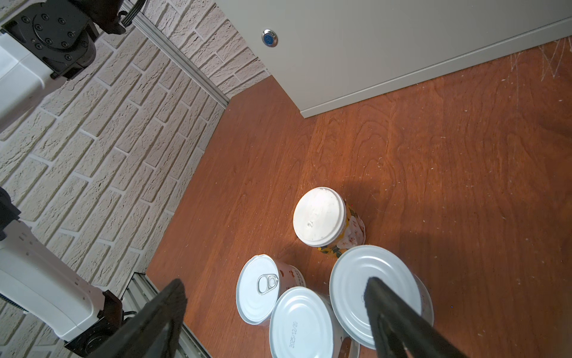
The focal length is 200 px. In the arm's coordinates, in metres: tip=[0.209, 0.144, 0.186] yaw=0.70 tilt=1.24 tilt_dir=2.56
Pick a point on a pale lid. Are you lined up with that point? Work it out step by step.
Pale lid: at (300, 321)
Where the gripper would land if it went straight down: (386, 318)
Error right in the picture ≈ -0.066 m
Error up in the picture ≈ -0.002 m
Picture right, in the arm's axes = (cos(yaw), sin(yaw)) = (cos(0.70), sin(0.70)) = (0.765, 0.644)
Picture up, in the arm's axes = (-sin(yaw), cos(yaw)) = (-0.644, 0.765)
Move = error right · picture right + error up · picture up = -0.066 · (0.765, 0.644) + (-0.002) · (-0.644, 0.765) = (-0.049, -0.044) m
Target = tip + move = (0.209, 0.144) + (-0.049, -0.044) = (0.160, 0.100) m
Distance to move = √((-0.049)² + (-0.044)²) = 0.066 m
Lined up (within 0.02 m)? 0.066 ≥ 0.02, so no
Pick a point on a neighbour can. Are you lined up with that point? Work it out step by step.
Neighbour can: at (328, 225)
Where the gripper would land if it went straight down: (386, 318)
Error right in the picture ≈ -0.013 m
Error up in the picture ≈ 0.073 m
Picture right, in the arm's axes = (cos(yaw), sin(yaw)) = (cos(0.70), sin(0.70)) = (0.765, 0.644)
Picture up, in the arm's axes = (-sin(yaw), cos(yaw)) = (-0.644, 0.765)
Move = error right · picture right + error up · picture up = -0.013 · (0.765, 0.644) + 0.073 · (-0.644, 0.765) = (-0.057, 0.047) m
Target = tip + move = (0.209, 0.144) + (-0.057, 0.047) = (0.152, 0.191) m
Distance to move = √((-0.057)² + 0.047²) = 0.074 m
Lined up (within 0.02 m)? 0.074 ≥ 0.02, so no
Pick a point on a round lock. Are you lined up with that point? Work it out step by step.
Round lock: at (269, 36)
Where the gripper would land if it went straight down: (386, 318)
Error right in the picture ≈ -0.011 m
Error up in the picture ≈ 0.335 m
Picture right, in the arm's axes = (cos(yaw), sin(yaw)) = (cos(0.70), sin(0.70)) = (0.765, 0.644)
Picture up, in the arm's axes = (-sin(yaw), cos(yaw)) = (-0.644, 0.765)
Move = error right · picture right + error up · picture up = -0.011 · (0.765, 0.644) + 0.335 · (-0.644, 0.765) = (-0.224, 0.249) m
Target = tip + move = (0.209, 0.144) + (-0.224, 0.249) = (-0.015, 0.393) m
Distance to move = √((-0.224)² + 0.249²) = 0.335 m
Lined up (within 0.02 m)? 0.335 ≥ 0.02, so no
